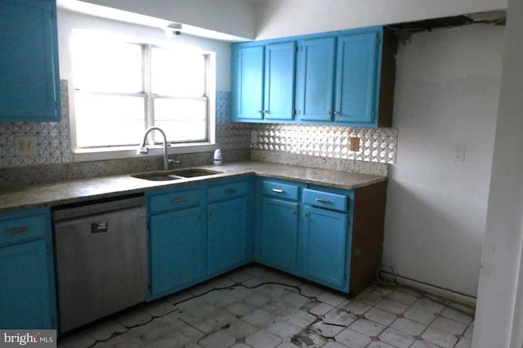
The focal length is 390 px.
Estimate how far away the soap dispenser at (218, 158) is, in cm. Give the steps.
Edge pixels: (217, 148), (217, 165)
Physical size ≈ 17.2 cm
Size in pixels = 165 - 148 = 17 px
Distance = focal length × physical size / size in pixels = 390 × 17.2 / 17 = 394.6 cm
